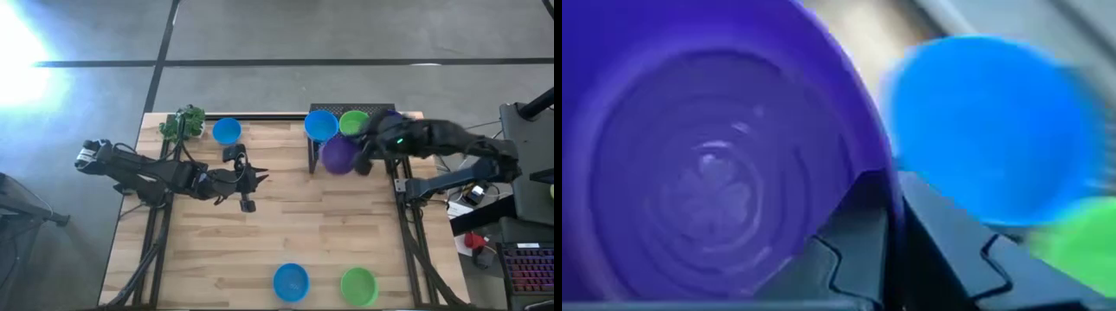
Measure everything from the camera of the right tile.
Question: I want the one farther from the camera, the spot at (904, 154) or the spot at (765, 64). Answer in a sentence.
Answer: The spot at (904, 154) is further.

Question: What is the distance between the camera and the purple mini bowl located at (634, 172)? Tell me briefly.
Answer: Looks like 0.148 meters.

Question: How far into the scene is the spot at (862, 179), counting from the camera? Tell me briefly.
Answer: Somewhere near 0.100 meters.

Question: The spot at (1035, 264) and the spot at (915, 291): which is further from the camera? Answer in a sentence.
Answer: It would be the spot at (915, 291).

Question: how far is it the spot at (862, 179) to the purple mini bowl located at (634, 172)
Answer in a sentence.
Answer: I get 0.079 meters.

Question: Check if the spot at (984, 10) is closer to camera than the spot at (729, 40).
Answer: no

